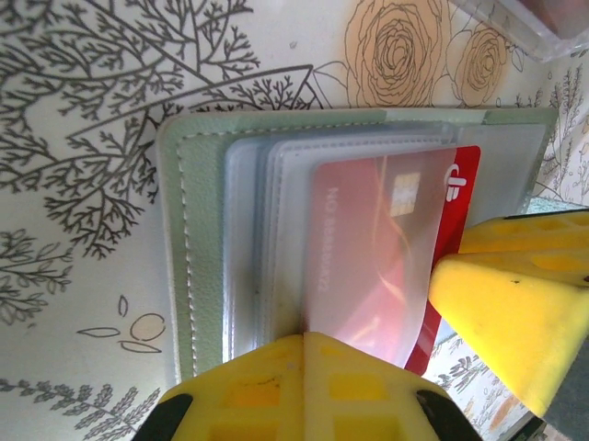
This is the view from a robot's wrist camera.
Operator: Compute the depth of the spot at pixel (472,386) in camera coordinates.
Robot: 9.5 inches
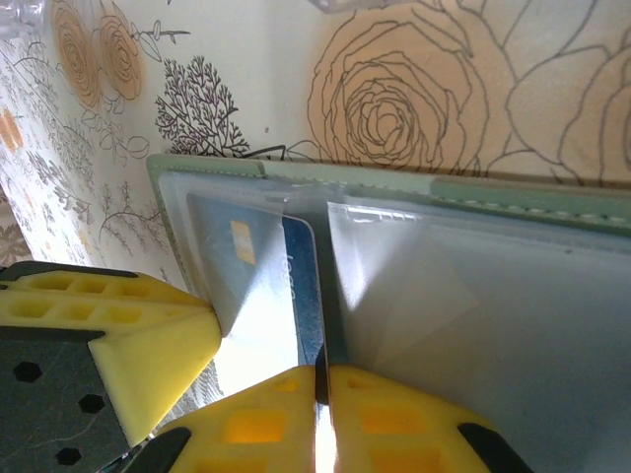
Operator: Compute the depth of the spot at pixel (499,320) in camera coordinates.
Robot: 2.6 inches
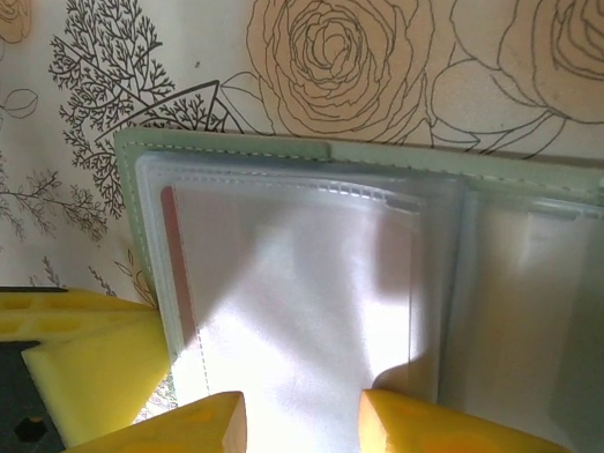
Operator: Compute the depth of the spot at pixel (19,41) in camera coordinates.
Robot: 5.1 inches
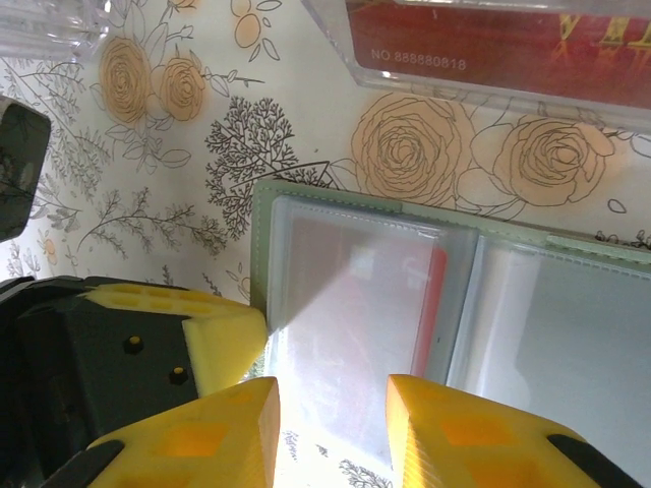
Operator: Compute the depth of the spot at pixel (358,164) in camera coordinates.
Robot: 5.4 inches
